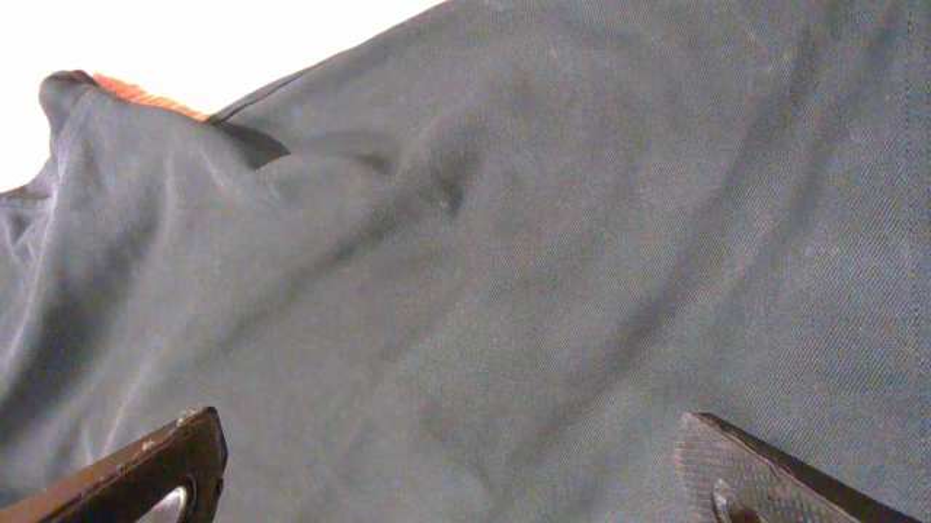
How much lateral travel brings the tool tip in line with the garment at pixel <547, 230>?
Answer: 33 millimetres right, roughly.
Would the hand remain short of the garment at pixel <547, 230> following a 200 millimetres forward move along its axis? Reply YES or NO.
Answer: NO
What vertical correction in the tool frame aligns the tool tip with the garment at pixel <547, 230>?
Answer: Just 7 millimetres up.
